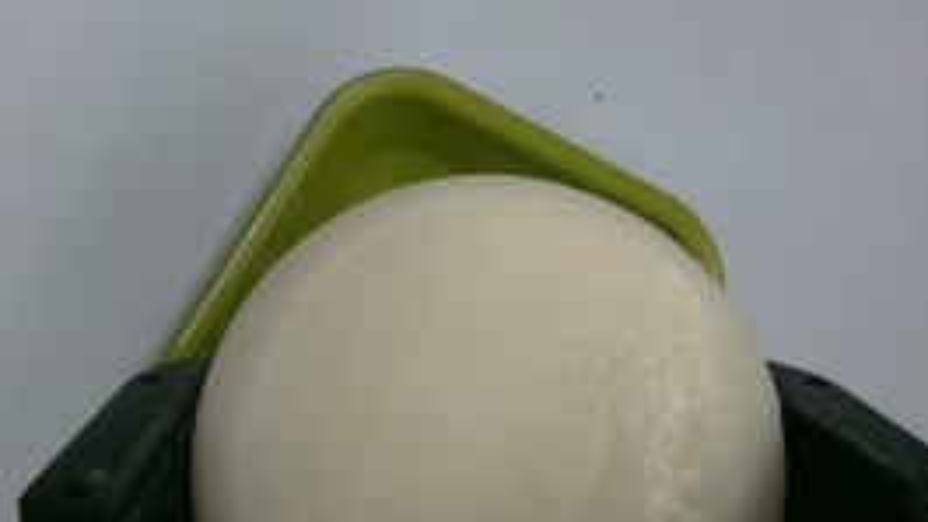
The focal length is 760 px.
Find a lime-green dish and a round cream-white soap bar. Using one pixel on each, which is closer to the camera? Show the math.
Lime-green dish: at (404, 131), depth ≈ 17.4 cm
Round cream-white soap bar: at (492, 432), depth ≈ 7.5 cm
Depths: 7.5 < 17.4
Closer: round cream-white soap bar
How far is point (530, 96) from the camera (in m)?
0.203
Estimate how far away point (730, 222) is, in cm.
19.5
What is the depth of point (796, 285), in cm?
19.2
